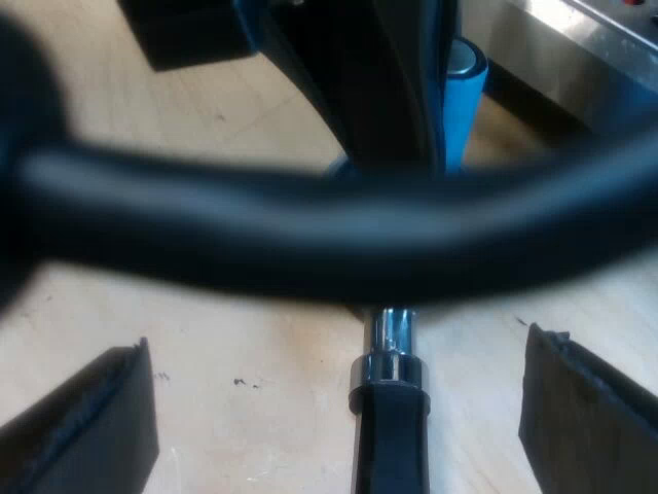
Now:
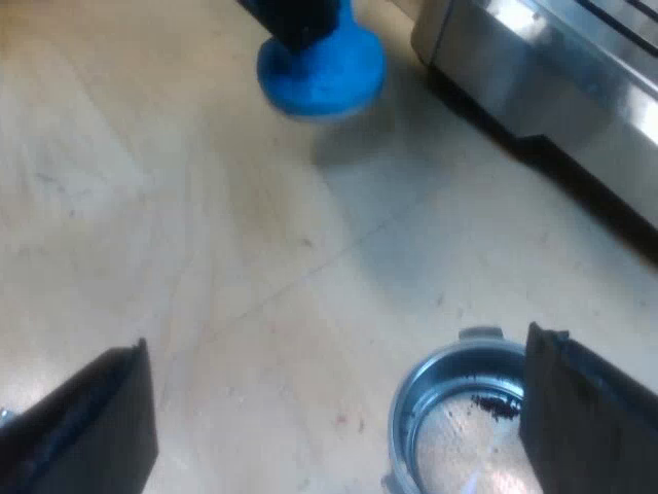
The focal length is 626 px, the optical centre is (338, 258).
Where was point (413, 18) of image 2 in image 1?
out of view
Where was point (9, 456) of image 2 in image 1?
on the gripper
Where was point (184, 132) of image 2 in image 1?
[102, 35]
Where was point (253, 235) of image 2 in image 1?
[172, 113]
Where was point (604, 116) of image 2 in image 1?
out of view
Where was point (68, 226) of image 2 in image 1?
out of view
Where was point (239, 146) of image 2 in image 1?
hidden
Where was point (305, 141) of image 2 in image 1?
hidden
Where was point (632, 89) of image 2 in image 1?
out of view
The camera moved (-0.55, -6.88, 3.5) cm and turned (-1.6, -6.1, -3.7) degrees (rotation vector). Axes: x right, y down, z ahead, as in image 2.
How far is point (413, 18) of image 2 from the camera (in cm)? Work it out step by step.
Same point in image 1: out of view, so can't triangulate
Depth ≈ 32.0 cm
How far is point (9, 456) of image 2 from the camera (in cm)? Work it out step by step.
Same point in image 1: it moves with the camera, so can't triangulate
Depth ≈ 6.7 cm
